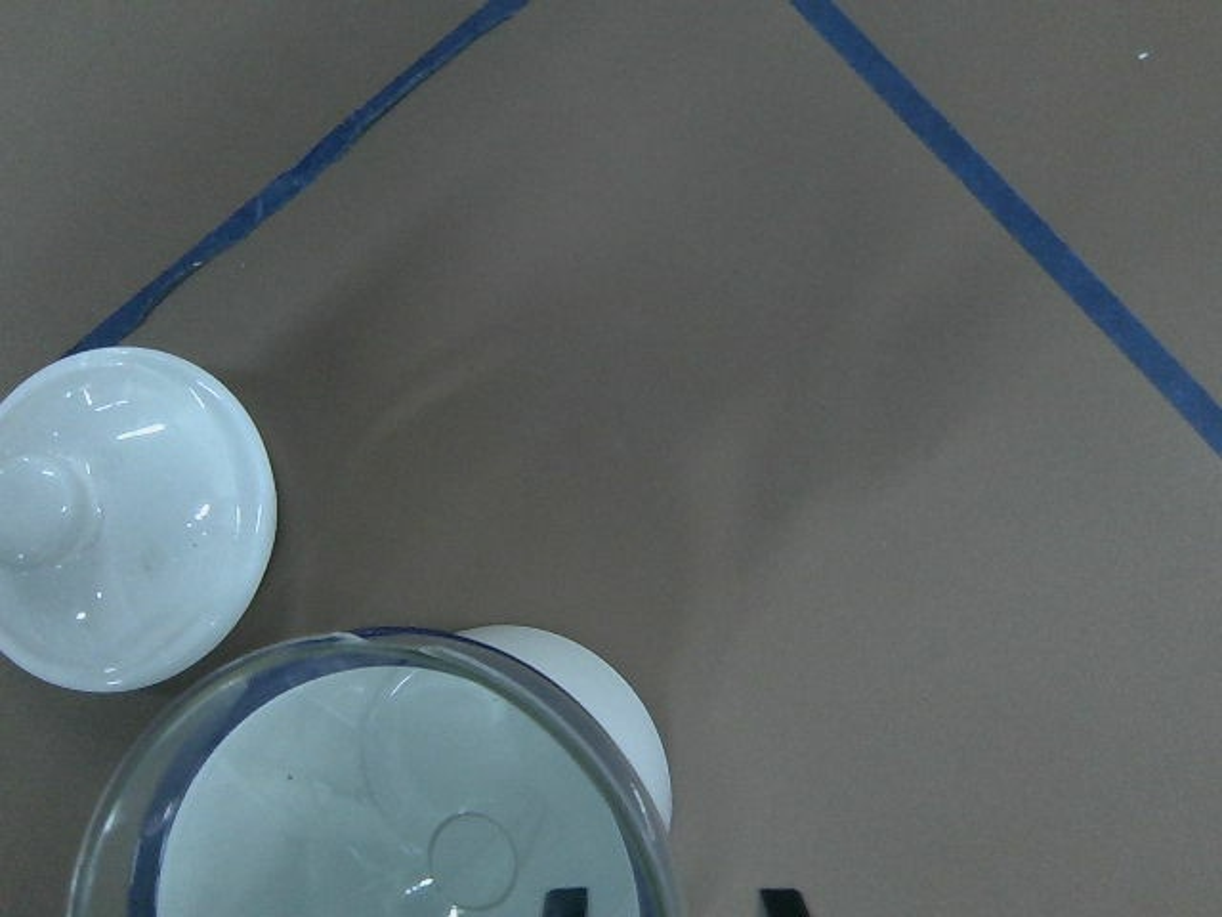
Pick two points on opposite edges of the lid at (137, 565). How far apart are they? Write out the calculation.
Real size ≈ 10.5 cm
Edge pixels: (137, 348), (137, 686)
Size in pixels = 686 - 348 = 338 px
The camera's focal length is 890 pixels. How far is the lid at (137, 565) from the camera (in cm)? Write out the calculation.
Depth = focal length × real size / size in pixels = 890 × 10.5 / 338 = 27.6 cm
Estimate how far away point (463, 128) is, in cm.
29.3
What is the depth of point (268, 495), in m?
0.274
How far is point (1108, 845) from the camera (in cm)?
24.6
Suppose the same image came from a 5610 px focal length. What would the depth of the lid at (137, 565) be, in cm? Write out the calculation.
Depth = focal length × real size / size in pixels = 5610 × 10.5 / 338 = 174.3 cm
